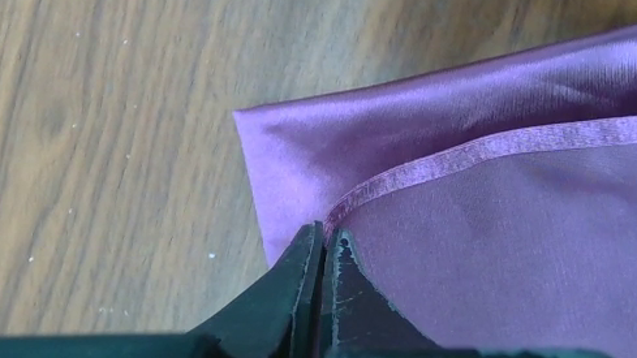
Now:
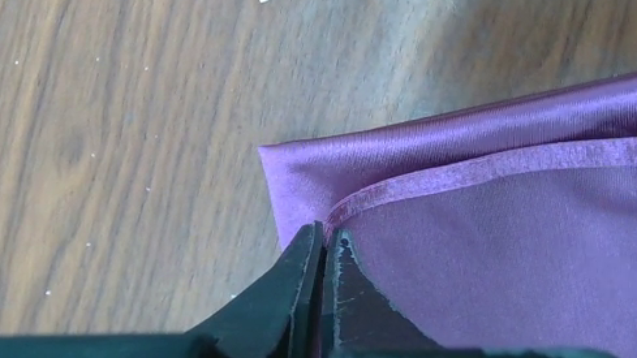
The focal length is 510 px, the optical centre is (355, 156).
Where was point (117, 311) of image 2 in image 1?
[99, 274]
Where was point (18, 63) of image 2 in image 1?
[0, 38]
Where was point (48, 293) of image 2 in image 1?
[31, 259]
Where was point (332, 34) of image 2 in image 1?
[301, 7]
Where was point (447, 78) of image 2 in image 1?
[408, 47]
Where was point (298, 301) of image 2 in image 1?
on the gripper
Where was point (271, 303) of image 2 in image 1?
on the gripper
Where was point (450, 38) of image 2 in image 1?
[410, 9]
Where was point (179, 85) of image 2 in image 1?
[156, 57]
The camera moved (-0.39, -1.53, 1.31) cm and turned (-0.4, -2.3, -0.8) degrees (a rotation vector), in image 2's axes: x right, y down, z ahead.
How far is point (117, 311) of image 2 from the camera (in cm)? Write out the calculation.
Match in image 1: (99, 274)
Lens distortion: small
Without the rotation = (99, 274) rotated by (0.4, 2.3, 0.8) degrees = (123, 265)
Disparity in y = 265 − 311 = -46 px
Pixels from centre = 265 − 156 = 109 px
Depth = (focal length × move down − pixels from centre × move ahead) / disparity = (510 × (-1.53) − 109 × 1.31) / (-46) = (-780.3 − 142.79) / (-46) = -923.09 / (-46) = 20.1 cm
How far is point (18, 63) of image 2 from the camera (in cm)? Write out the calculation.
Match in image 1: (0, 38)
Lens distortion: small
Without the rotation = (0, 38) rotated by (0.4, 2.3, 0.8) degrees = (31, 33)
Disparity in y = 33 − 63 = -30 px
Pixels from centre = 33 − 156 = -123 px
Depth = (focal length × move down − pixels from centre × move ahead) / disparity = (510 × (-1.53) − (-123) × 1.31) / (-30) = (-780.3 − (-161.13)) / (-30) = -619.17 / (-30) = 20.6 cm
